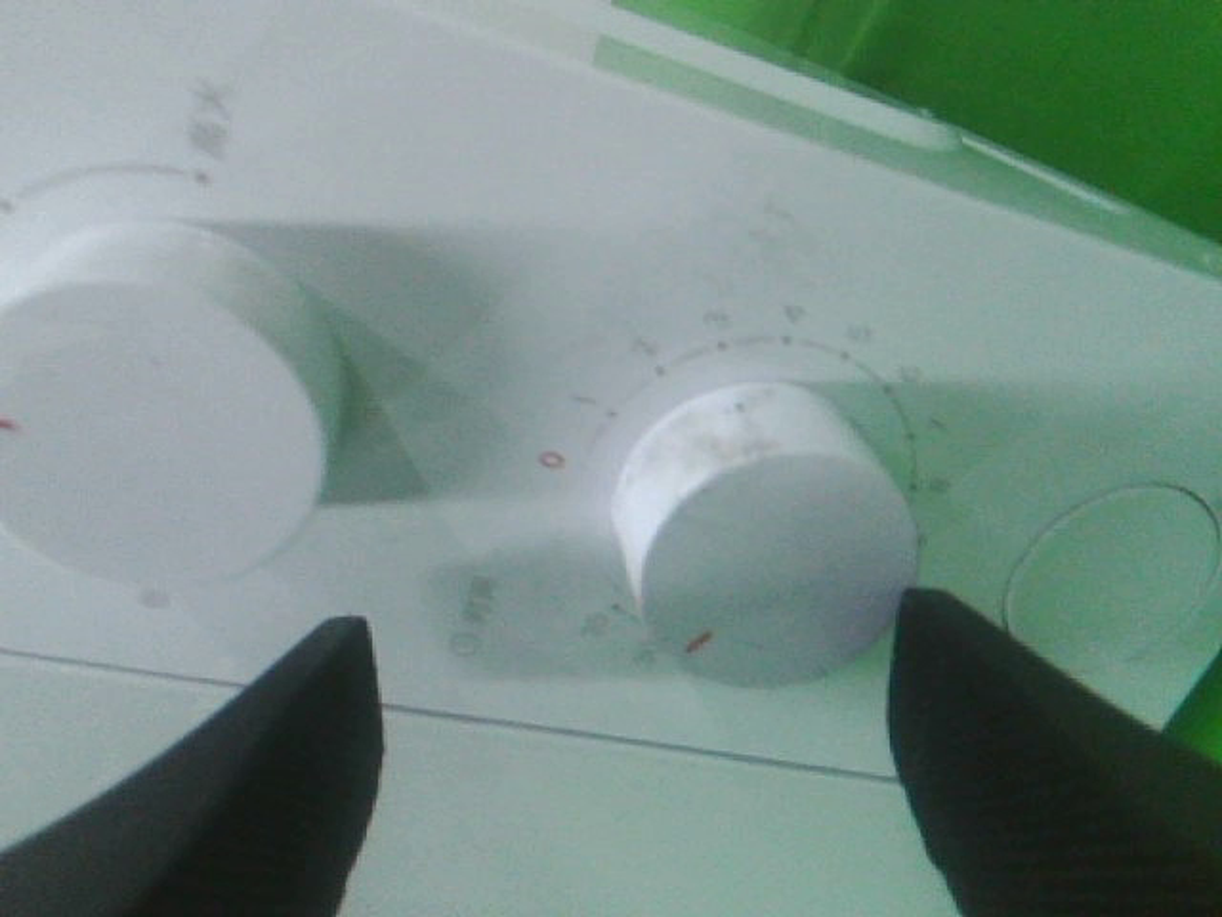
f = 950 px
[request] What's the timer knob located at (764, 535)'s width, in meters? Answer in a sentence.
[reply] From the image, the width of the timer knob located at (764, 535) is estimated at 0.035 meters.
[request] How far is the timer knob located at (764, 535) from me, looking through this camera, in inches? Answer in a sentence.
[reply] The estimated depth of the timer knob located at (764, 535) from the camera is 4.4 inches.
